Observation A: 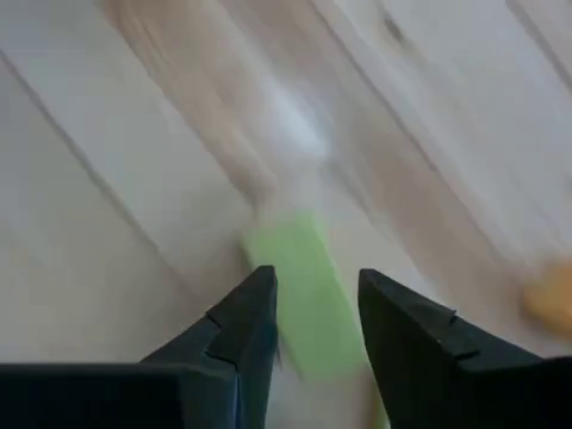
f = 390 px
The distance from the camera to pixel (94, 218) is 16.8 centimetres.
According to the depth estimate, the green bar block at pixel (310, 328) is 15.1 centimetres from the camera.
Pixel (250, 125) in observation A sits 17.4 centimetres from the camera.
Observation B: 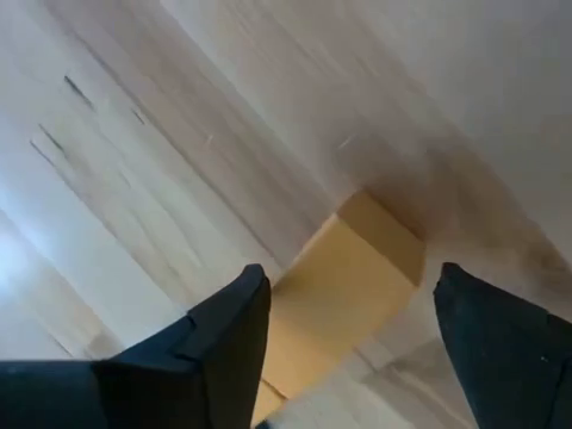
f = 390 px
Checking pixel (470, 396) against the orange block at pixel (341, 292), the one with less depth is pixel (470, 396).
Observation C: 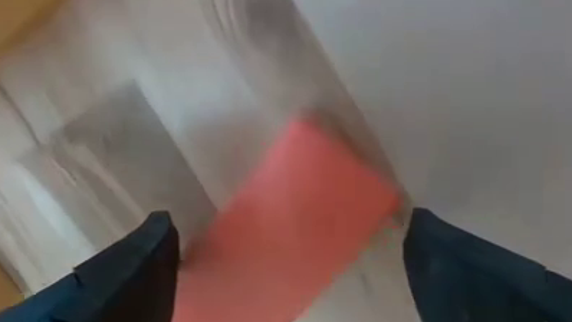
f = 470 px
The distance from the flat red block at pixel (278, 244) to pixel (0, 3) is 8.1 centimetres.
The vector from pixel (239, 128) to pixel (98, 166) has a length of 3.9 centimetres.
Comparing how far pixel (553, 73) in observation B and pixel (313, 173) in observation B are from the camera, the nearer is pixel (553, 73) in observation B.
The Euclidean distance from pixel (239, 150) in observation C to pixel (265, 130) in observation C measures 0.8 centimetres.
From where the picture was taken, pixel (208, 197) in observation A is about 17.2 centimetres away.
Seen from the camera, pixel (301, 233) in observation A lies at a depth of 15.2 centimetres.
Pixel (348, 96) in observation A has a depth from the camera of 17.8 centimetres.
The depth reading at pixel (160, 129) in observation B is 14.5 centimetres.
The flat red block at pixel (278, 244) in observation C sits 10.8 centimetres from the camera.
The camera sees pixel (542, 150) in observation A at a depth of 18.6 centimetres.
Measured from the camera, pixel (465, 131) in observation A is 18.3 centimetres away.
